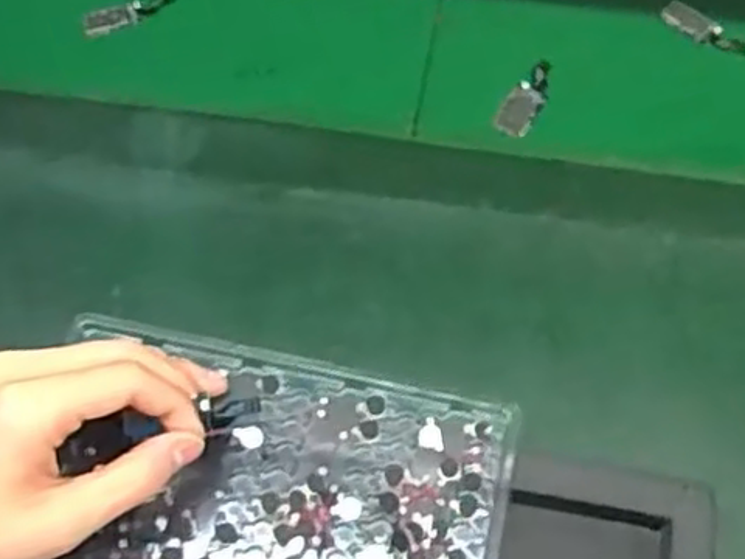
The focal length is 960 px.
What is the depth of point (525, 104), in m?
0.596
